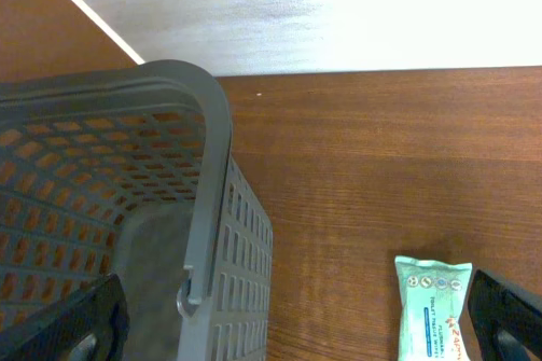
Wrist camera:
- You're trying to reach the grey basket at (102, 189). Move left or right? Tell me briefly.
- Left, judging by the image.
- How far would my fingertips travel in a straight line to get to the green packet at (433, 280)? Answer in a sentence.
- Distance is 35.0cm.
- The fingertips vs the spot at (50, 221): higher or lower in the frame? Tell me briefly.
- The fingertips are lower in the frame.
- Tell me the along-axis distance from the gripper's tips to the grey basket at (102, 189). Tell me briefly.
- 33.0cm along the approach axis.
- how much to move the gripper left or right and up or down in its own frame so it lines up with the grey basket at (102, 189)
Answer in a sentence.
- Go 26.2cm to the left and 15.6cm down.
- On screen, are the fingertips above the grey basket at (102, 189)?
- No.
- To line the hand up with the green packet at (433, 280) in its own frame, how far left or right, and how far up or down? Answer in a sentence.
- It's 15.2cm to the right and 21.7cm down.
